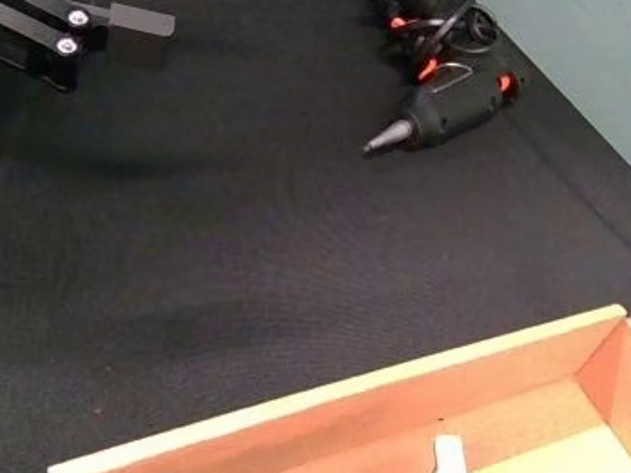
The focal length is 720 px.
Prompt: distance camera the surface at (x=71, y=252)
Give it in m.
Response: Its depth is about 0.27 meters.

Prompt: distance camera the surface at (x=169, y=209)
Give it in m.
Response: Its depth is about 0.29 meters.

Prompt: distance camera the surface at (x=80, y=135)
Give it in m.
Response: Its depth is about 0.31 meters.

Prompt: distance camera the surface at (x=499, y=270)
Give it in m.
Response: Its depth is about 0.31 meters.

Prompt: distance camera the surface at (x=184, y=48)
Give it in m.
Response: Its depth is about 0.37 meters.

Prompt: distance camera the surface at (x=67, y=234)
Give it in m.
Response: Its depth is about 0.27 meters.

